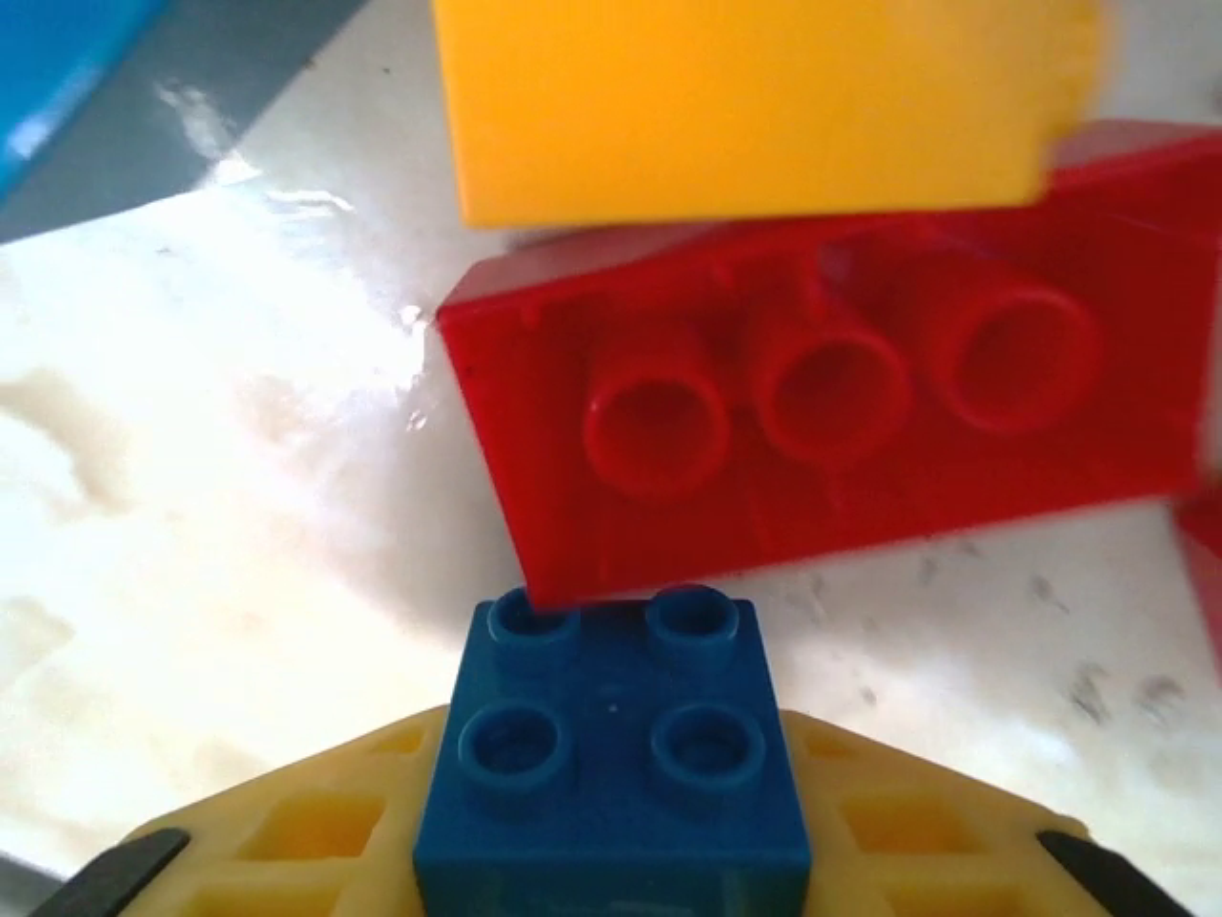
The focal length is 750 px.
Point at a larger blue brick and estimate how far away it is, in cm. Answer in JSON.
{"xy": [613, 778], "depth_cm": 6.6}
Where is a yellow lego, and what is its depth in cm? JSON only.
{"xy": [625, 109], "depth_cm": 4.6}
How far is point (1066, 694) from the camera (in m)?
0.109
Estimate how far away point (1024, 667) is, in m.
0.107
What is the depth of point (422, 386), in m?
0.088
